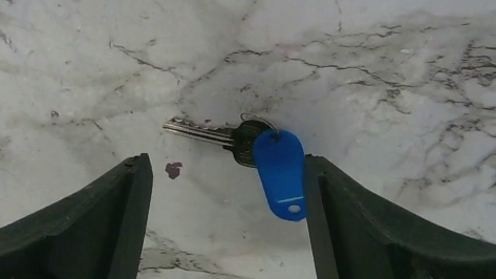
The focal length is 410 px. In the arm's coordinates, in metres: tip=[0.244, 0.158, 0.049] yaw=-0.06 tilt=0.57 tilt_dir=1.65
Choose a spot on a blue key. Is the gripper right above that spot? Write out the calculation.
Blue key: pixel (278, 155)
Where the gripper would land: (236, 130)
Error right in the picture ≈ 0.019 m
Error up in the picture ≈ -0.007 m
Picture right, in the arm's axes = (cos(yaw), sin(yaw)) = (cos(-0.06), sin(-0.06)) = (0.998, -0.060)
Picture up, in the arm's axes = (-sin(yaw), cos(yaw)) = (0.060, 0.998)
Move = error right * picture right + error up * picture up = 0.019 * (0.998, -0.060) + (-0.007) * (0.060, 0.998) = (0.019, -0.008) m
New position = tip + move = (0.244, 0.158) + (0.019, -0.008) = (0.263, 0.150) m
Length of the move = sqrt(0.019^2 + (-0.008)^2) = 0.021 m
Lined up (within 0.02 m)? 0.021 >= 0.02, so no
